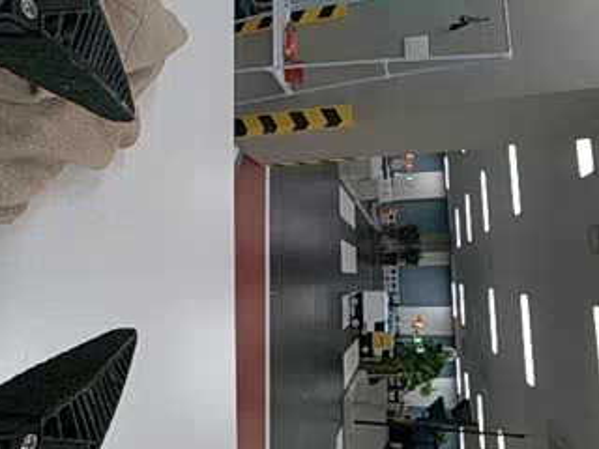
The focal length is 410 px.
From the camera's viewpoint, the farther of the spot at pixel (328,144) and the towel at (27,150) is the spot at pixel (328,144).
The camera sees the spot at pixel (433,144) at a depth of 2.68 metres.
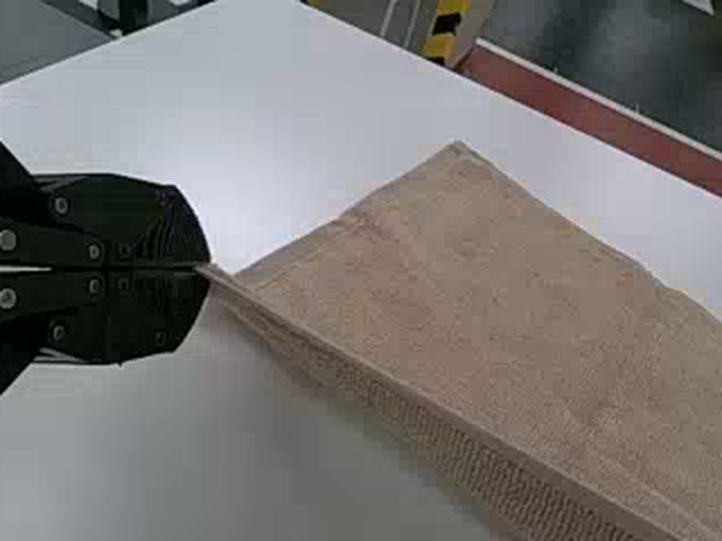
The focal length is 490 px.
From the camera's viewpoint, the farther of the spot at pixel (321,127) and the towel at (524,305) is the spot at pixel (321,127).
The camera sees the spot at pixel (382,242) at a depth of 0.32 metres.
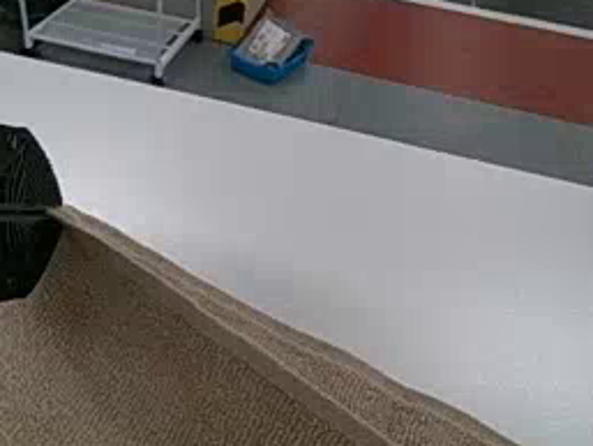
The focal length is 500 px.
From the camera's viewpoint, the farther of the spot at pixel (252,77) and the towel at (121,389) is the spot at pixel (252,77).
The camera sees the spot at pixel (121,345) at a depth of 0.22 metres.
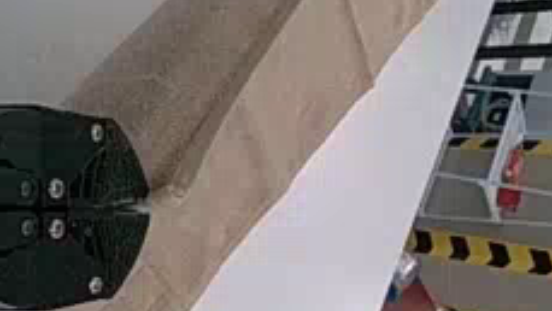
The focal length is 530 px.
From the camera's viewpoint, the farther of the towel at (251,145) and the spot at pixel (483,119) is the spot at pixel (483,119).
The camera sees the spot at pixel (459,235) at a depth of 2.44 metres.
